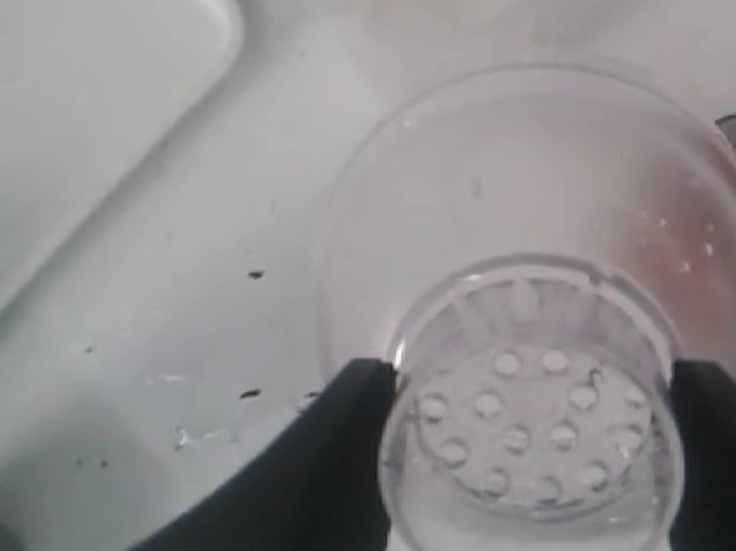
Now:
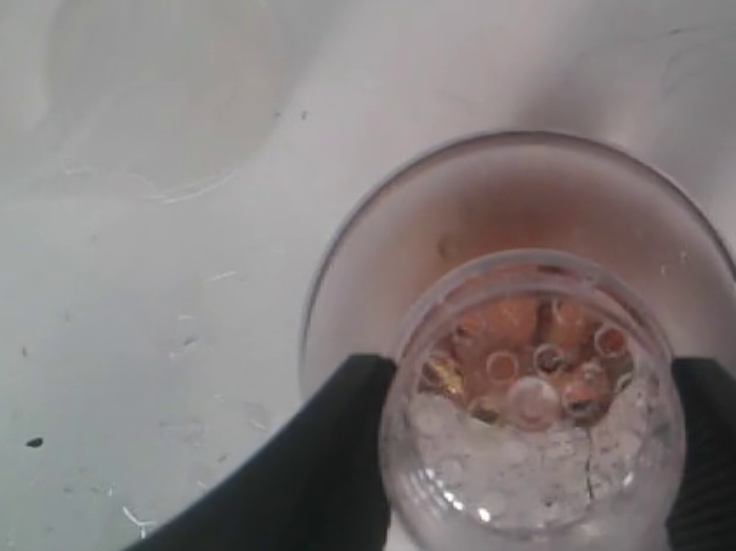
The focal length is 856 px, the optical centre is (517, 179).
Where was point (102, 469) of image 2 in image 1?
[316, 348]
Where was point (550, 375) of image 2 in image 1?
moved
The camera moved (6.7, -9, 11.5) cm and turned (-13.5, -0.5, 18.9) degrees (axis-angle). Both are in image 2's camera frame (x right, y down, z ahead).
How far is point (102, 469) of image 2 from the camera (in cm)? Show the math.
In image 1: (316, 348)
Lens distortion: small
With the camera's turn undone = (316, 348) rotated by (13.5, 0.5, -18.9) degrees = (360, 201)
Parallax in y = 201 - 469 = -268 px
Pixels from centre = 201 - 179 = 22 px
Depth = (focal length × move down - pixels from centre × move ahead) / parallax = (856 × (-9) - 22 × 11.5) / (-268) = (-7704 - 253) / (-268) = -7957 / (-268) = 29.7 cm
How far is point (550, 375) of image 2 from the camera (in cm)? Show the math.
In image 1: it moved, so can't triangulate
Estimated depth ≈ 11.0 cm
